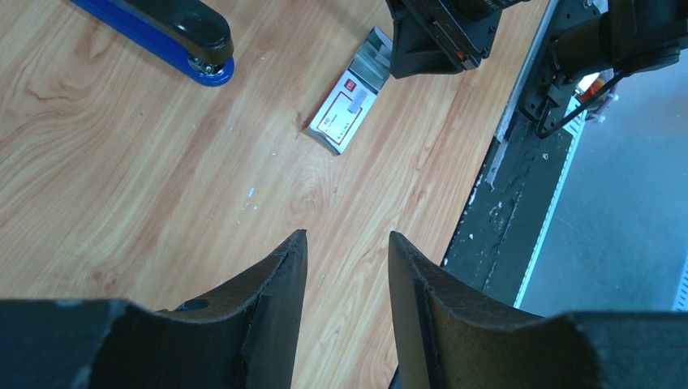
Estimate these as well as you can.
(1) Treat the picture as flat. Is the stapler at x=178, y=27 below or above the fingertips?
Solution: Above.
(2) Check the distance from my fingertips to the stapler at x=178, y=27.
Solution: ~18 cm.
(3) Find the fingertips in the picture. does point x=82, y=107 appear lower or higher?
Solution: Higher.
